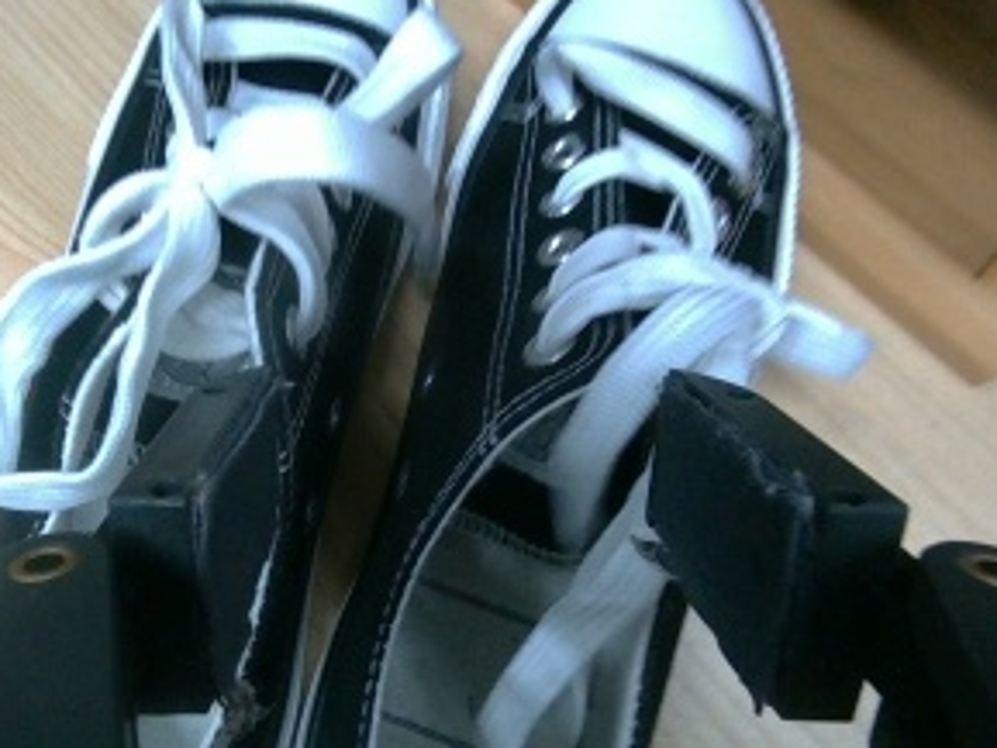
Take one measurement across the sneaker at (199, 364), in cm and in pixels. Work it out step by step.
Physical size ≈ 6.9 cm
Opposite edges: (0, 305), (347, 409)
Apparent size = √((347 - 0)² + (409 - 305)²) = 362 px
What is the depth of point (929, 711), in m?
0.06
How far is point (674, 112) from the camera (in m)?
0.17
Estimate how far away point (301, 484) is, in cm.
13.4
